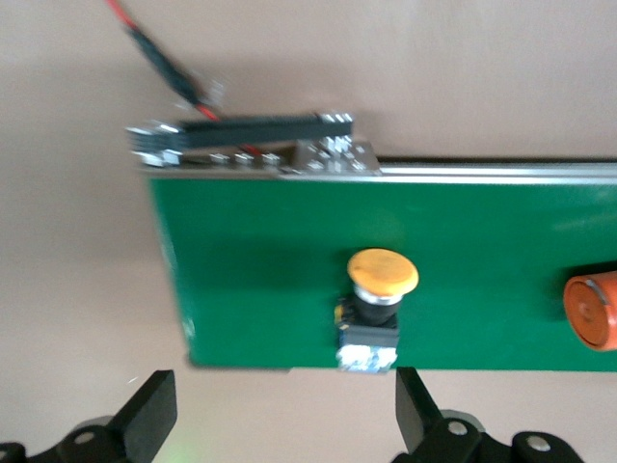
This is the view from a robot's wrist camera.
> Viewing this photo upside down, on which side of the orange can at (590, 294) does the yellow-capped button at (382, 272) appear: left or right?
right
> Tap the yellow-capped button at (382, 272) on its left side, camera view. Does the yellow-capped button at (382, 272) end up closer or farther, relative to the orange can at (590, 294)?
closer
